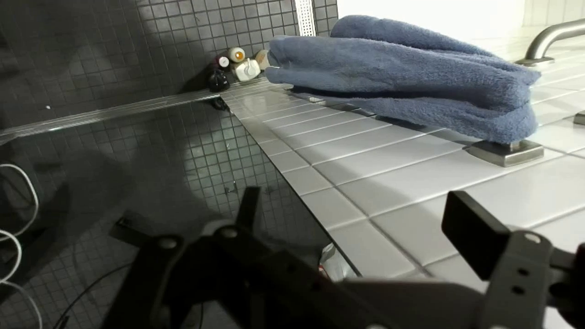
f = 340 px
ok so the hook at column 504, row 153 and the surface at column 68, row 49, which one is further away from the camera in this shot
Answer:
the surface at column 68, row 49
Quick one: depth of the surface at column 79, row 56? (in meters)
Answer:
1.281 m
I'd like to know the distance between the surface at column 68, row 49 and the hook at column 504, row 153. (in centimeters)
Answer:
146.9 cm
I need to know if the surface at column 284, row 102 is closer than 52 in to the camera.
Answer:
yep
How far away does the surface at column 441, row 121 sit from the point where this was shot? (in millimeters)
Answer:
401 mm
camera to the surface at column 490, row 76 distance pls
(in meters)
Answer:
0.333 m
